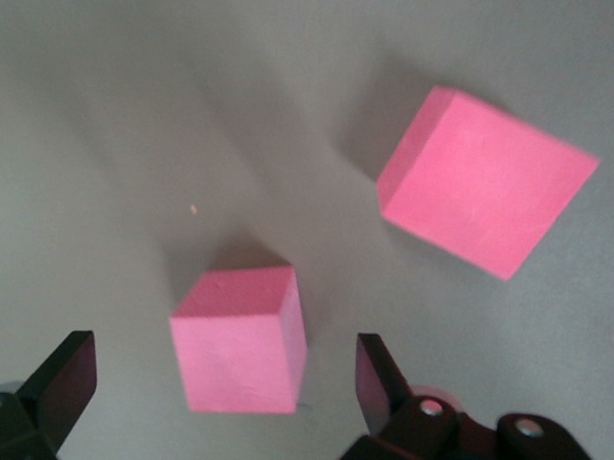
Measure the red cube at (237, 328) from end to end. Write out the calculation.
Physical size ≈ 8.0 cm
Edges: (233, 269), (243, 412)
Apparent size = √((243 - 233)² + (412 - 269)²) = 143 px
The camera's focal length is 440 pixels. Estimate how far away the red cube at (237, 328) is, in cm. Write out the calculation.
Distance = focal length × physical size / apparent size = 440 × 8.0 / 143 = 24.6 cm
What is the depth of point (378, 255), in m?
0.259
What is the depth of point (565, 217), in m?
0.232
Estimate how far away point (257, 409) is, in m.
0.233
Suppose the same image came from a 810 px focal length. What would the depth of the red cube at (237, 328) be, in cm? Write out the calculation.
Distance = focal length × physical size / apparent size = 810 × 8.0 / 143 = 45.3 cm
